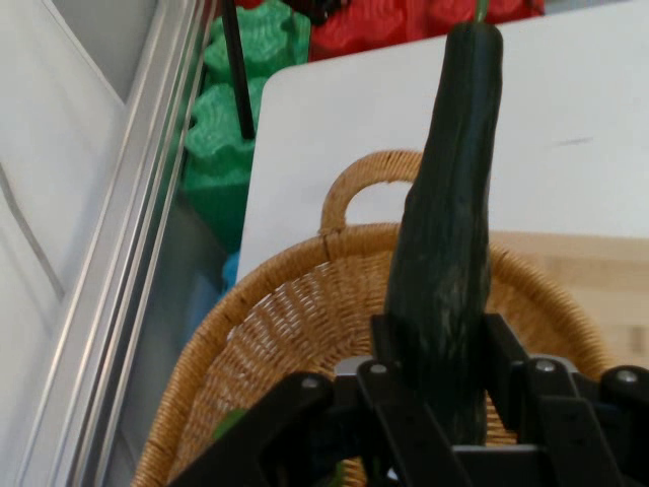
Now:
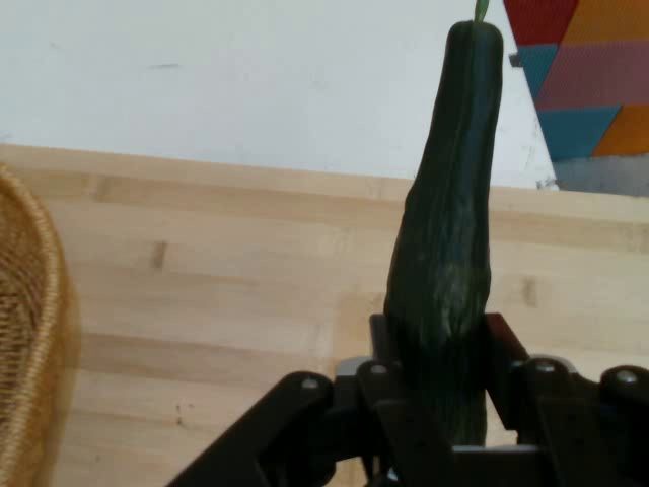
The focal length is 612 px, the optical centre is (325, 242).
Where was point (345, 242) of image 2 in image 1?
out of view
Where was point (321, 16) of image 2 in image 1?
out of view
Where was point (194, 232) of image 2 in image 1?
out of view
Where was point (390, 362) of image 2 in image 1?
on the gripper
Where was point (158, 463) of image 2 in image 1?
out of view
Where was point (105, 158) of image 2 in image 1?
[538, 238]
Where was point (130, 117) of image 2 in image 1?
[548, 195]
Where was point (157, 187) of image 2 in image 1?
[606, 266]
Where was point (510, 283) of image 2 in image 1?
out of view
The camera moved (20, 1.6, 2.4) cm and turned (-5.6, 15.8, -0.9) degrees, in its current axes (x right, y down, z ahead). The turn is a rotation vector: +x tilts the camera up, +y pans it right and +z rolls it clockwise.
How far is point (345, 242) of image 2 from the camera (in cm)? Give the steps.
Match in image 1: out of view, so can't triangulate
Estimated depth ≈ 43.2 cm
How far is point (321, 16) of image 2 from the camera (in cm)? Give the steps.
Match in image 1: out of view, so can't triangulate
Estimated depth ≈ 55.5 cm
